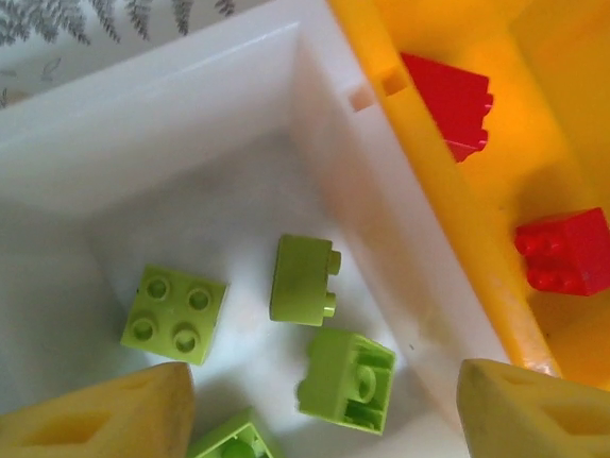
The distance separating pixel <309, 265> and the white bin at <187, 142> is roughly 6.2 cm.
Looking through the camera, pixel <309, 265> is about 15.1 cm away.
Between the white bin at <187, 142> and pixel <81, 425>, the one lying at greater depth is the white bin at <187, 142>.
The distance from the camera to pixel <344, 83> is 11.2 cm.
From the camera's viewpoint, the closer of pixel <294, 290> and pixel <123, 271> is pixel <294, 290>.
